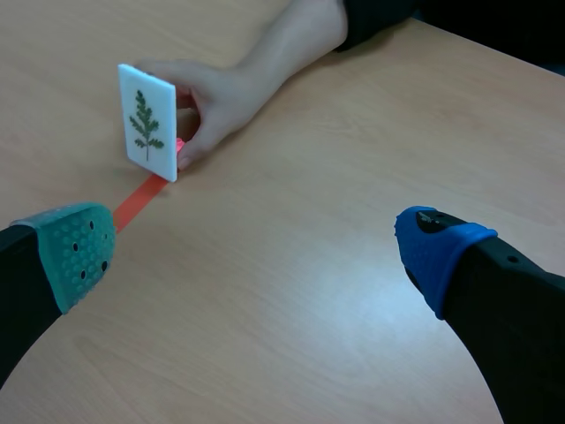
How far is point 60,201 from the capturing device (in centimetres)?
32.5

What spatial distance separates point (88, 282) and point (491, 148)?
1.484ft

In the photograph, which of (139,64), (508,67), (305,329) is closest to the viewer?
(305,329)

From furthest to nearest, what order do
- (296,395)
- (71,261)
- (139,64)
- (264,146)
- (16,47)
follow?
1. (16,47)
2. (264,146)
3. (139,64)
4. (296,395)
5. (71,261)

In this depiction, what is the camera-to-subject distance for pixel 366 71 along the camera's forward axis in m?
0.472

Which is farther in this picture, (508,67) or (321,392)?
(508,67)

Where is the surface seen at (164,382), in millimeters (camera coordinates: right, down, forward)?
(-93, 129, 256)

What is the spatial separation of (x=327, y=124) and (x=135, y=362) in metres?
0.313

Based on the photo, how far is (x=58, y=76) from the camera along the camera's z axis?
41.1 cm

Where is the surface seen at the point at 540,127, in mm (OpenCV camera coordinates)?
(331, -108, 447)

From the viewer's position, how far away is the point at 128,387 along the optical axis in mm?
253

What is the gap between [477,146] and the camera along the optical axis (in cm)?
41.9

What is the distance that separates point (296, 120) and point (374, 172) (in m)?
0.112

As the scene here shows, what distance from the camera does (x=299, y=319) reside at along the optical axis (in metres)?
0.291

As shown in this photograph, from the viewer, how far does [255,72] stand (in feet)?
1.180

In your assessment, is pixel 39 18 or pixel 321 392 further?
pixel 39 18

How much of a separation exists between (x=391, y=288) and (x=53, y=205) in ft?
1.065

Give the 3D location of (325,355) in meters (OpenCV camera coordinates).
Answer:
(0.030, 0.117, 0.278)

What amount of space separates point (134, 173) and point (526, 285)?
352mm

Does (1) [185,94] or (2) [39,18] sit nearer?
(1) [185,94]

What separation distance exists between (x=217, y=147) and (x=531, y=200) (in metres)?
0.354

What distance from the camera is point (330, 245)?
330 mm

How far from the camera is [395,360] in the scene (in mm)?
281
